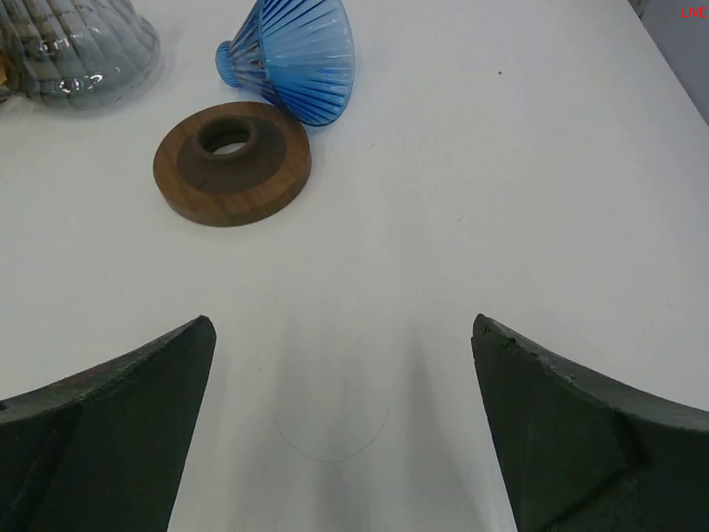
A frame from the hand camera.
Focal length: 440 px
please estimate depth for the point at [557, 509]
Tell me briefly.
Close to 9.1 centimetres.

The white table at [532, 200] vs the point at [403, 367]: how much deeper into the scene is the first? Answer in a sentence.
The gap is 5.4 centimetres.

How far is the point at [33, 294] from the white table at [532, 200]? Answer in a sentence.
I get 29.6 centimetres.

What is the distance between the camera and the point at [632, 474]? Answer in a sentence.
I'd say 6.7 centimetres.

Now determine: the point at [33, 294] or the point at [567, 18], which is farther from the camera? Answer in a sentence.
The more distant is the point at [567, 18].

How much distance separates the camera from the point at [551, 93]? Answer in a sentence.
It's 32.0 centimetres away.

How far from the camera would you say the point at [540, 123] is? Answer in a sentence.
That's 30.3 centimetres.

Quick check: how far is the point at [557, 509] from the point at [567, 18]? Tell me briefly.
~41.7 centimetres

